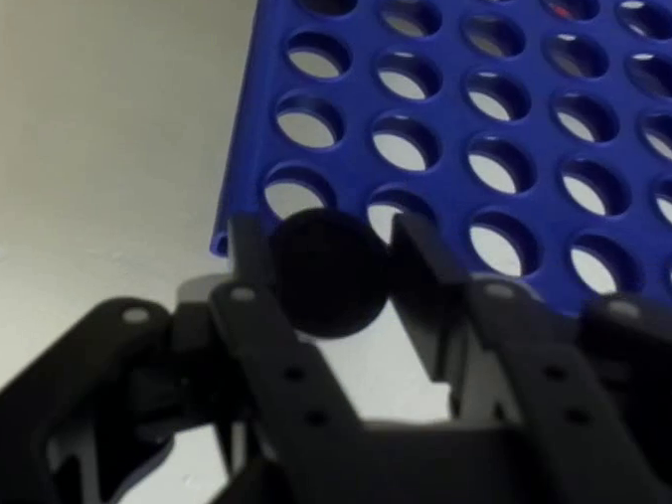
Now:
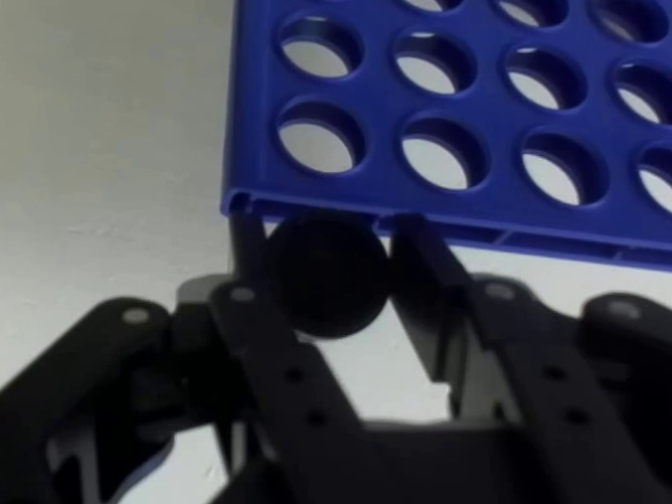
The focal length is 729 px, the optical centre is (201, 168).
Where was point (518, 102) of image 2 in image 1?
[474, 183]
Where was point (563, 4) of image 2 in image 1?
[527, 101]
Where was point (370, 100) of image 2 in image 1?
[345, 170]
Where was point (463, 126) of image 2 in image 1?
[424, 199]
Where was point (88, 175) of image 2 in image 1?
[109, 206]
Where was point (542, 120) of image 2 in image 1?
[493, 200]
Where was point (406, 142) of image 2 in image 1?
[371, 208]
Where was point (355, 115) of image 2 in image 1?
[331, 181]
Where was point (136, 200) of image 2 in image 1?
[149, 232]
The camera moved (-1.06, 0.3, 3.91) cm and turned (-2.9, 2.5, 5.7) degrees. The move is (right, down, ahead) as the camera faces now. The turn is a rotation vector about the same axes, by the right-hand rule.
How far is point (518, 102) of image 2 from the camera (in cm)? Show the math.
Same point in image 1: (474, 183)
Lens distortion: small
Corrected for the turn = (474, 183) rotated by (2.9, -2.5, -5.7) degrees = (437, 121)
Parallax in x = 437 − 518 = -81 px
Pixels from centre = 437 − 201 = 236 px
Depth = (focal length × move right − pixels from centre × move ahead) / parallax = (729 × (-1.06) − 236 × 3.91) / (-81) = (-772.74 − 922.76) / (-81) = -1695.5 / (-81) = 20.9 cm
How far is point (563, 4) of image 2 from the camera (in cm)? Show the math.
Same point in image 1: (527, 101)
Lens distortion: small
Corrected for the turn = (527, 101) rotated by (2.9, -2.5, -5.7) degrees = (482, 35)
Parallax in x = 482 − 563 = -81 px
Pixels from centre = 482 − 201 = 281 px
Depth = (focal length × move right − pixels from centre × move ahead) / parallax = (729 × (-1.06) − 281 × 3.91) / (-81) = (-772.74 − 1098.71) / (-81) = -1871.45 / (-81) = 23.1 cm
